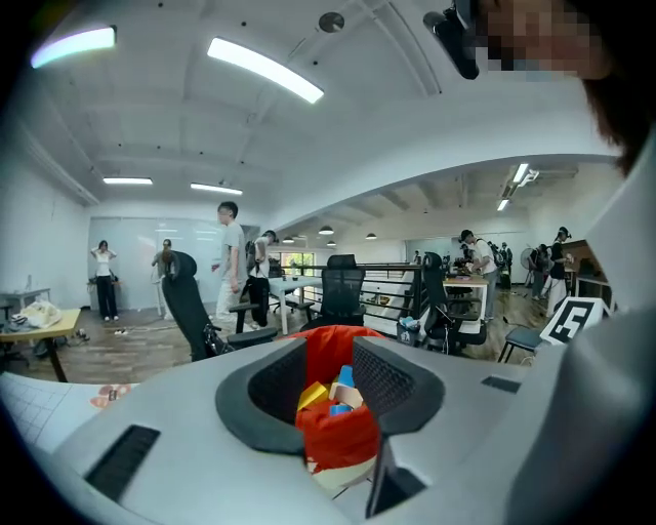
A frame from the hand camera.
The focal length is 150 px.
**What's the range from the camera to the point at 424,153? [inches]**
61.1 in

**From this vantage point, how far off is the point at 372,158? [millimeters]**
2111 mm

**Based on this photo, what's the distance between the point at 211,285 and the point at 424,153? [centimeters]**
547.9 cm

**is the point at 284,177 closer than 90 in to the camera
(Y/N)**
N

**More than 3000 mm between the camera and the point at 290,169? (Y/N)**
Y

